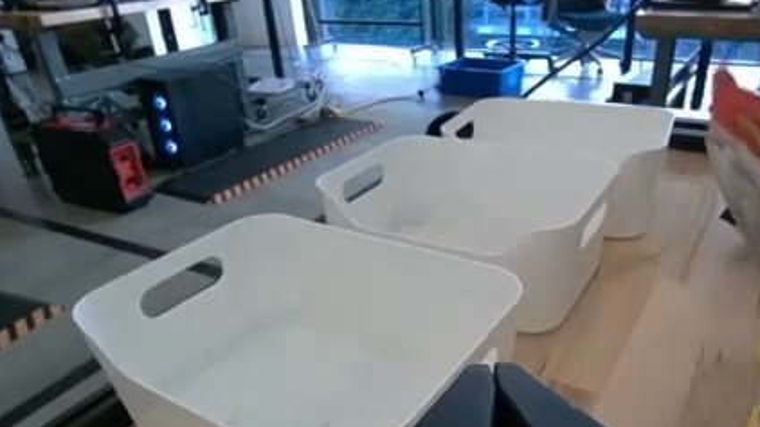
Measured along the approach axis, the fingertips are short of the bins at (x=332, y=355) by 9.1 in.
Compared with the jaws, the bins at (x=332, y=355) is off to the left.
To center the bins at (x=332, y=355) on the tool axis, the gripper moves 3.0 in to the left and 4.2 in down.
